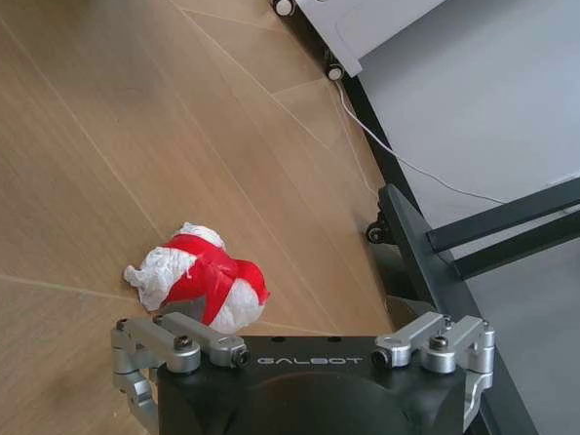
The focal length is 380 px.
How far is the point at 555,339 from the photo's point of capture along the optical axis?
0.834m

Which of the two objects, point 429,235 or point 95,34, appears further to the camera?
point 429,235

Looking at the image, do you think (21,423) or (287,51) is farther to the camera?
(287,51)

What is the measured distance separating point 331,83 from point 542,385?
958 millimetres

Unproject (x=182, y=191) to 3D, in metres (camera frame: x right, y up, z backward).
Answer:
(-0.093, 0.022, -0.326)

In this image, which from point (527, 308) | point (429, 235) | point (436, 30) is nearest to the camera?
point (429, 235)

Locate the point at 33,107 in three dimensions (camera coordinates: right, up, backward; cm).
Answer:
(-16.4, 7.0, -23.6)

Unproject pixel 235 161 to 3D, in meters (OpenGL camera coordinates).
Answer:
(-0.062, 0.063, -0.430)

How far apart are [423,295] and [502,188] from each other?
572 mm

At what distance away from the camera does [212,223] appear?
34.2cm

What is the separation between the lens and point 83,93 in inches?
10.97

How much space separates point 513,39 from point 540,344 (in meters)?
0.832

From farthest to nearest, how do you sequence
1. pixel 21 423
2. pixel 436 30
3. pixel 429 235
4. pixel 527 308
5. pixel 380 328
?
1. pixel 436 30
2. pixel 527 308
3. pixel 429 235
4. pixel 380 328
5. pixel 21 423

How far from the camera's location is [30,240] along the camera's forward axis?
19.8 centimetres

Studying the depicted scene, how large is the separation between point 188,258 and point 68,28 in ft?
0.720

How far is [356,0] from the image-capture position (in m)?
0.966

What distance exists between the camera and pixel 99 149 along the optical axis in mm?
268

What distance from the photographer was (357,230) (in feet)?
2.292

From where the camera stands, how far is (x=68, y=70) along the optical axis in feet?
0.906

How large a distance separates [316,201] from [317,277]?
15.5 centimetres

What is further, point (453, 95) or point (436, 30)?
point (436, 30)

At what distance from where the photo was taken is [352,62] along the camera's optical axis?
114.3 cm

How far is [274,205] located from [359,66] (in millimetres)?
858
